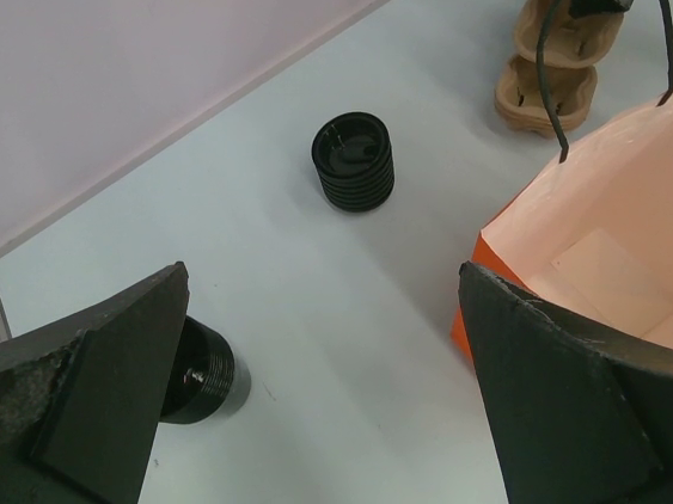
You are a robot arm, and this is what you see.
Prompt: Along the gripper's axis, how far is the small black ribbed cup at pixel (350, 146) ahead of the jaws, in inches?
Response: 13.1 inches

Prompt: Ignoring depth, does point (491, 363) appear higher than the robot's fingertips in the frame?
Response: no

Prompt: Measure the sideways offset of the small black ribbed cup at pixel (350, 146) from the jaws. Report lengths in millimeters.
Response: 31 millimeters to the right

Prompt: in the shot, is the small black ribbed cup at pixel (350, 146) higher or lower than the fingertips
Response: higher

